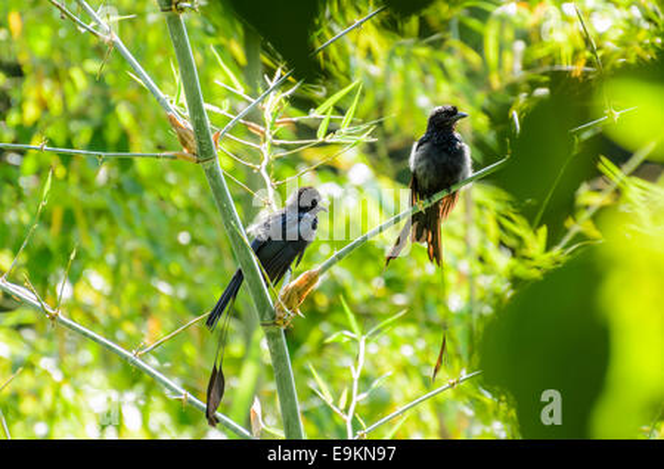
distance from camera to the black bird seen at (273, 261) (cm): 179
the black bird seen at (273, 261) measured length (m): 0.41
